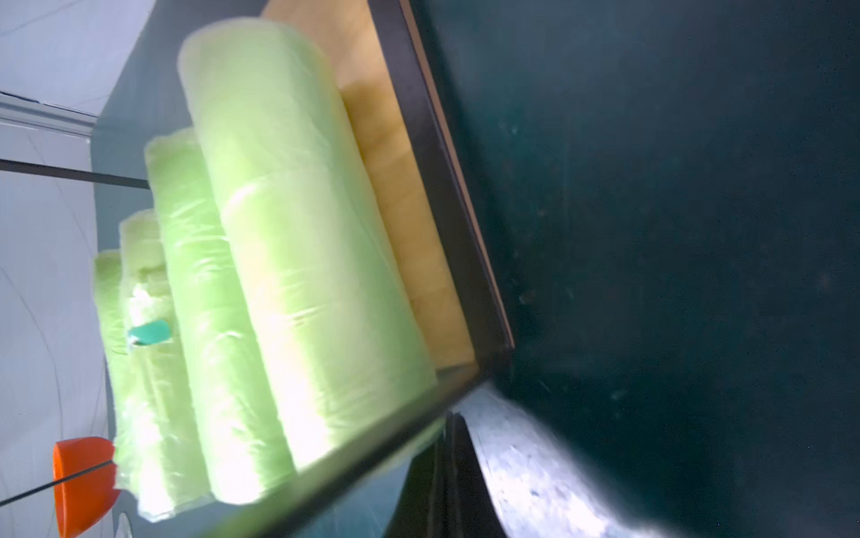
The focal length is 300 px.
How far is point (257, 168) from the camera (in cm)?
9.6
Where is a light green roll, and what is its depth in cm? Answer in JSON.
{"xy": [338, 335], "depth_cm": 8.9}
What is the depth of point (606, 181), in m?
0.088
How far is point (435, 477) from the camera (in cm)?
6.8
